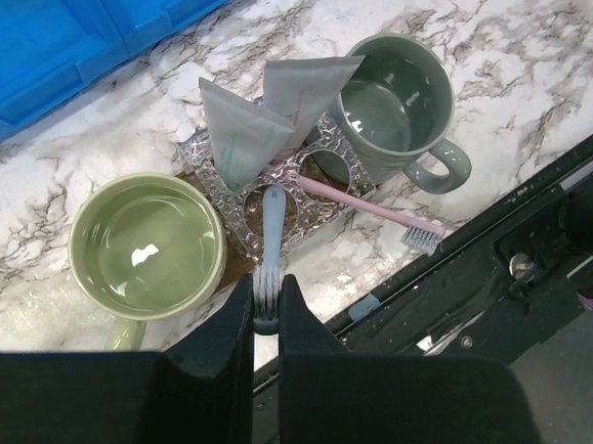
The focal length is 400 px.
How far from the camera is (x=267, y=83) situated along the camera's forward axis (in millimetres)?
206

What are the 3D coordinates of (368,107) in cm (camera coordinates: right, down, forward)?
(6.6, -10.4, 37.1)

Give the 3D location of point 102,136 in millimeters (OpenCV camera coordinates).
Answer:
(-172, -76, 353)

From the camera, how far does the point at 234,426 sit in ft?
0.222

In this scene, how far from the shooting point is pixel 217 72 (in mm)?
381

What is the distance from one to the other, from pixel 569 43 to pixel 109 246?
53.7 centimetres

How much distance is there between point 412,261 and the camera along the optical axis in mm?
398

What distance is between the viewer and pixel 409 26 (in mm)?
429

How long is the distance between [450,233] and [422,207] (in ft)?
0.130

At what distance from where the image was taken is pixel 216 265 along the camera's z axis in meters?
0.247

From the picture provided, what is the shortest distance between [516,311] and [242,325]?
0.402 m

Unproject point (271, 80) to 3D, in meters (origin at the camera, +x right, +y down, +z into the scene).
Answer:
(-0.012, -0.071, 0.203)

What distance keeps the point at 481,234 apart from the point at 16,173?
1.449 ft

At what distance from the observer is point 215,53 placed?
0.383 meters

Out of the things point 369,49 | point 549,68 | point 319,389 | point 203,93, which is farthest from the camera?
point 549,68

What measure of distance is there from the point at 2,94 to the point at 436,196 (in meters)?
0.385

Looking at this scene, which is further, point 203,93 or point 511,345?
point 511,345

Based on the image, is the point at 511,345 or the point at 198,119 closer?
the point at 198,119

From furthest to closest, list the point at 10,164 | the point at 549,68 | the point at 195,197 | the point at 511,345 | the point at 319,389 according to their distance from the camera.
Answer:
the point at 549,68
the point at 511,345
the point at 10,164
the point at 195,197
the point at 319,389

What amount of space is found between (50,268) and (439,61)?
13.80 inches

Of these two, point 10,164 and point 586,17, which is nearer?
point 10,164

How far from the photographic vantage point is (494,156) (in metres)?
0.431

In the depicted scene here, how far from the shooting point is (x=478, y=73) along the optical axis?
1.444 ft
